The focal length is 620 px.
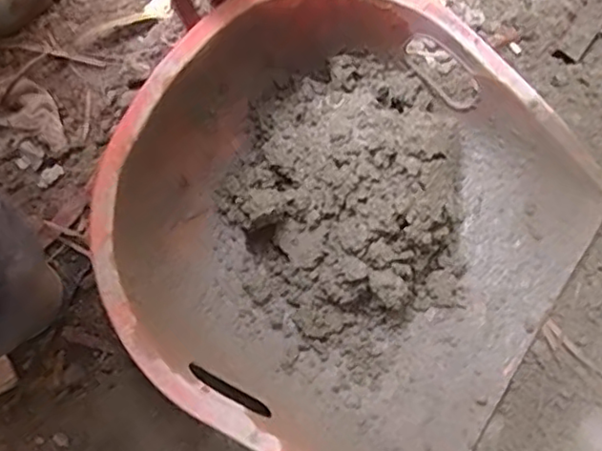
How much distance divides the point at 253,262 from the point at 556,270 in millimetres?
302

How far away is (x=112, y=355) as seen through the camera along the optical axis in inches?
24.09

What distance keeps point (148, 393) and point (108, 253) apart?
0.180 meters

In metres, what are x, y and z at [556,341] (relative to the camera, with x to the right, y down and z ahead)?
(0.249, 0.114, 0.593)

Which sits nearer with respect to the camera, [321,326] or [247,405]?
[247,405]

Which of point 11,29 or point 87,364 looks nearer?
point 87,364

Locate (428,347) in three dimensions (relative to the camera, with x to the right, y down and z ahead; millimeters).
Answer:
(125, 120, 600)

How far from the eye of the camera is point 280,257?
61.5cm

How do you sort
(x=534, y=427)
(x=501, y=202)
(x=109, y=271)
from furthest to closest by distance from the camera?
(x=501, y=202) → (x=534, y=427) → (x=109, y=271)

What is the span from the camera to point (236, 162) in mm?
645

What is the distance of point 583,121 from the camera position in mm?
680

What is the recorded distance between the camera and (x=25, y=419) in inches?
23.15

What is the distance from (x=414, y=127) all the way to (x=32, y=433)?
0.455 meters

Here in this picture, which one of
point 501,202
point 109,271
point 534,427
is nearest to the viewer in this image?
point 109,271

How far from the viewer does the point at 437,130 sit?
58.0cm

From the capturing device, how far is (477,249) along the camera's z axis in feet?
2.044

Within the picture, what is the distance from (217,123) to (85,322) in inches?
9.33

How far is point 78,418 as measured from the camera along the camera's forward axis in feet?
1.939

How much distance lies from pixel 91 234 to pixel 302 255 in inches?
7.75

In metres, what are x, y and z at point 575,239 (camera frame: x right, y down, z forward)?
(0.275, 0.015, 0.615)

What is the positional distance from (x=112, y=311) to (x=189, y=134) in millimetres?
200

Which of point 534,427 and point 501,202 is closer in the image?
point 534,427

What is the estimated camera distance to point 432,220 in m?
0.569
